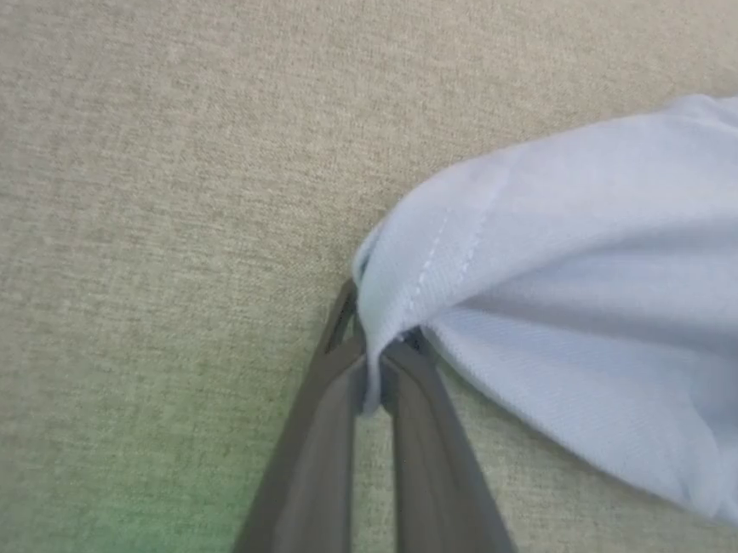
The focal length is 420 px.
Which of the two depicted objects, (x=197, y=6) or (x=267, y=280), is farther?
(x=197, y=6)

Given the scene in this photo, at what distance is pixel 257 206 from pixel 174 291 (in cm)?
3.2

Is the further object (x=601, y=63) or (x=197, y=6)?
(x=601, y=63)

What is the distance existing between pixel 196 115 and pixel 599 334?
135mm

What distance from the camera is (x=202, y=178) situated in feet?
0.38

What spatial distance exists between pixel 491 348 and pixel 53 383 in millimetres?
108

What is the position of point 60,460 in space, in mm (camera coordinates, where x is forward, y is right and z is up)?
(89, -68, -41)

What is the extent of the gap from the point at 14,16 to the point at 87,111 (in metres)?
0.04

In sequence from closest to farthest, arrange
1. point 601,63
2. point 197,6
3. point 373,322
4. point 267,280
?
point 373,322
point 267,280
point 197,6
point 601,63

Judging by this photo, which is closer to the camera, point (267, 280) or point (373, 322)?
point (373, 322)

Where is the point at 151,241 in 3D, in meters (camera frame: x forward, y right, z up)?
(0.106, -0.057, 0.009)

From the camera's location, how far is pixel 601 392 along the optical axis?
4.71 inches

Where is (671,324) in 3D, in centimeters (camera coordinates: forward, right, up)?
(12.1, 8.7, -1.4)

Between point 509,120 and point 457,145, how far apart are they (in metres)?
0.03

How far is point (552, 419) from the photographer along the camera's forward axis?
113 millimetres

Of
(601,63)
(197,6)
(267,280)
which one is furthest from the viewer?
(601,63)

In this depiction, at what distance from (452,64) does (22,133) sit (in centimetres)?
13.9

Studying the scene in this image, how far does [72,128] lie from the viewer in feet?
0.36

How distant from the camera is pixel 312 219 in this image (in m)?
0.12

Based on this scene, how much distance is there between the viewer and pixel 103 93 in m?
0.12

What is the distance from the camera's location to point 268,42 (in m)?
0.14

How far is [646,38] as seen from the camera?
0.19 meters

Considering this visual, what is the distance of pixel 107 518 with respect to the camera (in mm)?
88
